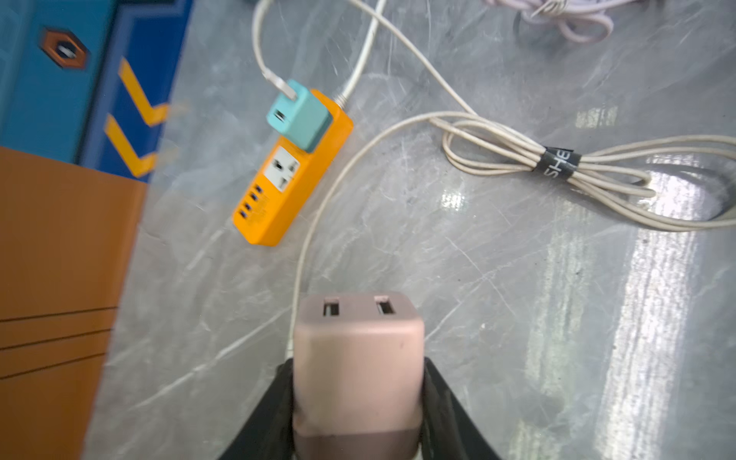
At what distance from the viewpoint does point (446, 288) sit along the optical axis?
214 millimetres

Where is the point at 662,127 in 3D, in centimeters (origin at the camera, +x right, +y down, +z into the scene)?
(20.4, -6.2, 17.3)

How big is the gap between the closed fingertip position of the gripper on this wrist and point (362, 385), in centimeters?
2.4

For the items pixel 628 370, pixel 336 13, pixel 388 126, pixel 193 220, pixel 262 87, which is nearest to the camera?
pixel 628 370

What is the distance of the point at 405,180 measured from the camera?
0.240 m

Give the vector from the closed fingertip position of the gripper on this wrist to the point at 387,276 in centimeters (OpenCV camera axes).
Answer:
(2.4, -0.7, 14.0)

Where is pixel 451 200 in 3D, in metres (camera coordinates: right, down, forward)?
(0.078, -0.020, 0.221)

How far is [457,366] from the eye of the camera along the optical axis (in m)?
0.204

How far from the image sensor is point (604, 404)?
0.548ft

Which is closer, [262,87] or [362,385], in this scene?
[362,385]

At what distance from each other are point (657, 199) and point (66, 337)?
0.691 m

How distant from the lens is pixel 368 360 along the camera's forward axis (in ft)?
0.240

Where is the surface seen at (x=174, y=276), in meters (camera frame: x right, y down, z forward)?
(-0.258, 0.065, 0.357)

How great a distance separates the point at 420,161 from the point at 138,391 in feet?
1.537

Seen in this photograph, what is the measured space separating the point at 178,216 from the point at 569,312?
0.455 meters

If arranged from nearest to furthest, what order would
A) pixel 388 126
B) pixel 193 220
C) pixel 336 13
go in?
pixel 388 126
pixel 336 13
pixel 193 220

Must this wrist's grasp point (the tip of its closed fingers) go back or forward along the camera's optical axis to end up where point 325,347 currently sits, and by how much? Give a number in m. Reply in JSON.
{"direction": "back", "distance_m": 0.023}

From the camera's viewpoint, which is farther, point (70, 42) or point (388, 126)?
point (70, 42)

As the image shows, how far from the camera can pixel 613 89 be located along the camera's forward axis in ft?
0.610

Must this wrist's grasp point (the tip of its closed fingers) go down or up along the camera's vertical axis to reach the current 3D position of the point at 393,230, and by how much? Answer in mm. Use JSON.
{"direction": "up", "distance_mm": 47}

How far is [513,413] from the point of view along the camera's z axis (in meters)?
0.186

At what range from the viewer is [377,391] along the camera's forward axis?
0.242 ft

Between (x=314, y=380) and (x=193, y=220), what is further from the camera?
(x=193, y=220)

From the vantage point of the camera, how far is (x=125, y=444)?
35.5 cm

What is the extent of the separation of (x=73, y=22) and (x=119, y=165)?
0.577 ft

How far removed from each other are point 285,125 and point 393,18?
0.547 feet

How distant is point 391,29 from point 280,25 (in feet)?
0.615
